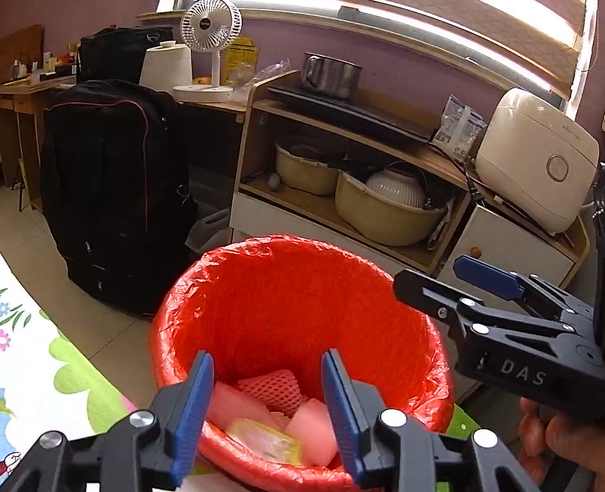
<question>What's the depth to pixel x=207, y=261 (centimetres)? Return JSON.</question>
<answer>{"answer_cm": 29.4}</answer>
<question>Estimate how far pixel x=207, y=261 lies from pixel x=462, y=230 in the physical scene. [centimetres] Return JSON.</question>
<answer>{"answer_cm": 50.3}</answer>
<question>I'm trying to figure out if pixel x=240, y=404 or pixel x=420, y=454 is closer to the camera. Which? Return JSON.</question>
<answer>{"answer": "pixel x=420, y=454"}</answer>
